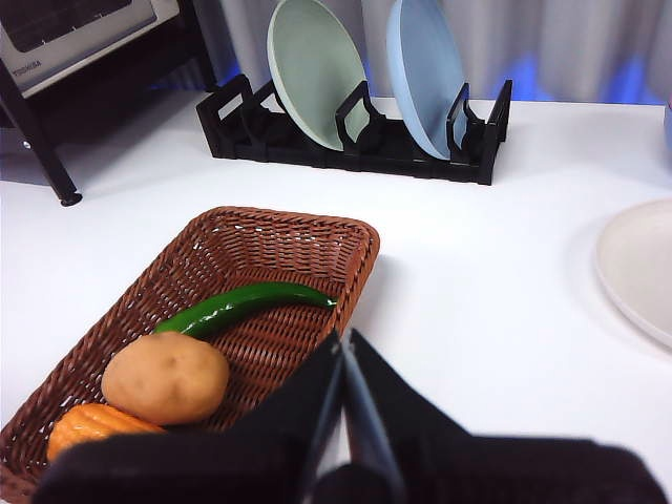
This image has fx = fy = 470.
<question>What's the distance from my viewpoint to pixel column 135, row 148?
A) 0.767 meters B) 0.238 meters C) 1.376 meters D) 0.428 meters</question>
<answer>A) 0.767 meters</answer>
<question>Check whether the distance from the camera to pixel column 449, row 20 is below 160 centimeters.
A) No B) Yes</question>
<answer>B) Yes</answer>
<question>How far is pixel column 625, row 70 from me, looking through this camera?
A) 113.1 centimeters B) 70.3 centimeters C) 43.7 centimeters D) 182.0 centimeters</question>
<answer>B) 70.3 centimeters</answer>
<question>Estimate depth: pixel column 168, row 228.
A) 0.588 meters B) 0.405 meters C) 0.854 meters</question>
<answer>A) 0.588 meters</answer>
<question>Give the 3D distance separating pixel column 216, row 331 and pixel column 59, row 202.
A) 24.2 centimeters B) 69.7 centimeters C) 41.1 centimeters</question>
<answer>C) 41.1 centimeters</answer>
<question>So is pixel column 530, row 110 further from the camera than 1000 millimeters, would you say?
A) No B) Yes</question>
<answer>A) No</answer>
